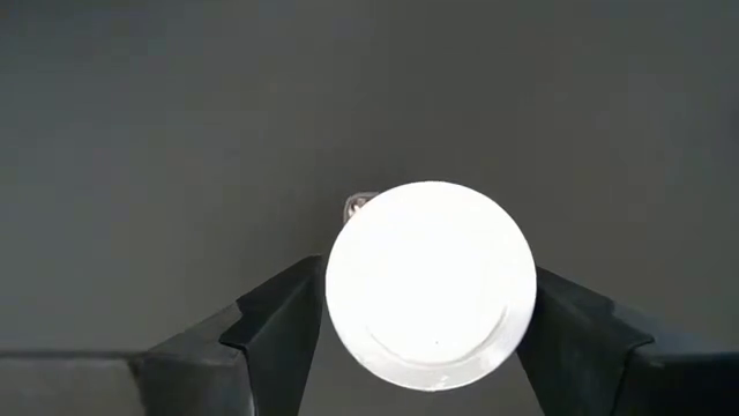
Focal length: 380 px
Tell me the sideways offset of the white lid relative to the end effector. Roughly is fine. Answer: right: 3 millimetres
